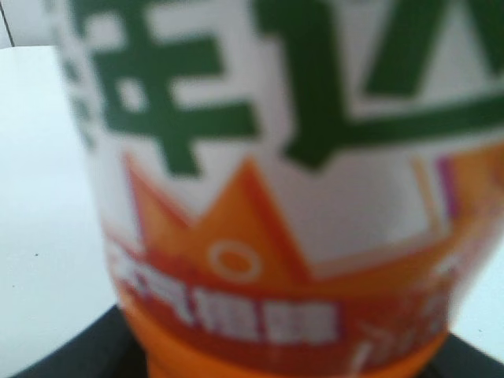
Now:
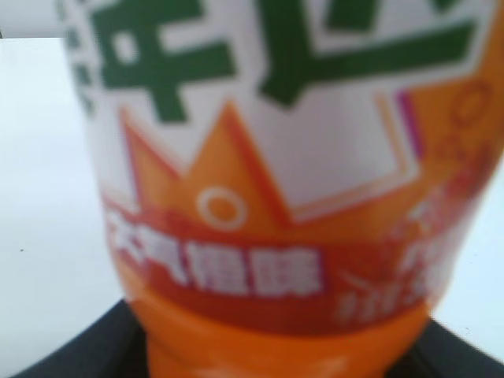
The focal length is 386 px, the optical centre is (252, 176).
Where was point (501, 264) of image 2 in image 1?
out of view
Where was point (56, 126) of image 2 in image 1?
[68, 133]
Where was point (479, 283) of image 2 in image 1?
[490, 287]
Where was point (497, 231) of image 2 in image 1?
out of view
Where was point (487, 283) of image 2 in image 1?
[497, 286]
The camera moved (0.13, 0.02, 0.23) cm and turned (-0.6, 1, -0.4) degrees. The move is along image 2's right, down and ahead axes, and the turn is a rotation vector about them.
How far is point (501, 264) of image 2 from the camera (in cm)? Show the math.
Match in image 1: out of view, so can't triangulate
Depth ~ 18.5 cm
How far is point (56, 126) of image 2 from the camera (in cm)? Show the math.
Match in image 1: (68, 133)
Lens distortion: small
With the camera's turn undone = (68, 133) rotated by (0.6, -1, 0.4) degrees = (60, 127)
Disparity in x = 60 - 56 = 4 px, too small to triangulate
Depth ~ 29.5 cm
